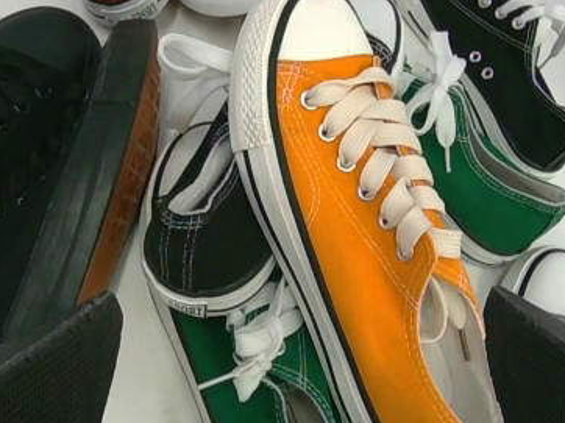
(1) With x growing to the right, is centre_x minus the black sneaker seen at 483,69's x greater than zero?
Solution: no
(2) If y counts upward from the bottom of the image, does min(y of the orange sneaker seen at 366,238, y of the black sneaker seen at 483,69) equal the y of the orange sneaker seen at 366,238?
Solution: yes
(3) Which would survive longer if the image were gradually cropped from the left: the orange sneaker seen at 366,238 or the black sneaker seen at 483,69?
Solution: the black sneaker
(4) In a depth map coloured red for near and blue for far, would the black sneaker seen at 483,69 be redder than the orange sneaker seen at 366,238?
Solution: no
